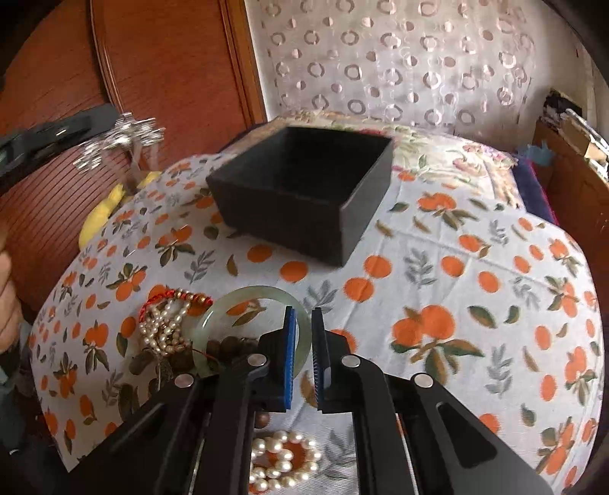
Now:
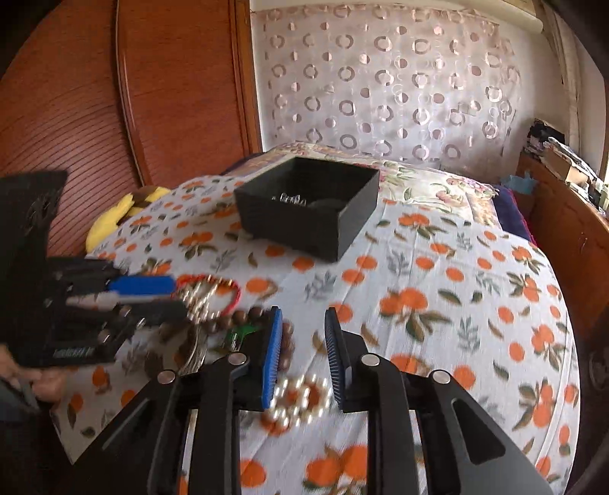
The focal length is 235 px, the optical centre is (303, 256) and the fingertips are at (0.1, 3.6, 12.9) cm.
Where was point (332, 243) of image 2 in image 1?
[333, 241]
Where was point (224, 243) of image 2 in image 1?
[202, 243]
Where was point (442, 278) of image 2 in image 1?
[473, 288]
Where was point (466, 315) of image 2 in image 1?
[500, 341]
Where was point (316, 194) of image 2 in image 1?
[315, 174]
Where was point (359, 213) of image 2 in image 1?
[370, 194]
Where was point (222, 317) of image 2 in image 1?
[193, 348]
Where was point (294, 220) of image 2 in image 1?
[282, 211]
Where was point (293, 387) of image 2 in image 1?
[272, 448]
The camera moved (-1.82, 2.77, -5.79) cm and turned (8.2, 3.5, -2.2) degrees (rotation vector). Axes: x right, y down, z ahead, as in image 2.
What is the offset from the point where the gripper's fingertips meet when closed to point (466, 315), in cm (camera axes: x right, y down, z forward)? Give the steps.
Same point in image 1: (500, 341)
Lens distortion: too large to triangulate
Depth by eye ≈ 16.6 cm
Right of the camera ≈ 14.4 cm
Down from the camera ≈ 5.2 cm
Offset = (right, down, depth) − fingertips = (14.4, 5.2, 16.6) − (0.1, 3.6, 12.9) = (14.3, 1.6, 3.7) cm
Would the fingertips close on that exact spot? no
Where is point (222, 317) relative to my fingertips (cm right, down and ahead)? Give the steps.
Same point in image 1: (193, 348)
Lens distortion: too large to triangulate
Depth by eye ≈ 17.4 cm
Right of the camera ≈ -6.4 cm
Down from the camera ≈ 4.8 cm
Offset = (right, down, depth) − fingertips = (-6.4, 4.8, 17.4) − (0.1, 3.6, 12.9) = (-6.5, 1.2, 4.5) cm
Would the fingertips close on that exact spot? no
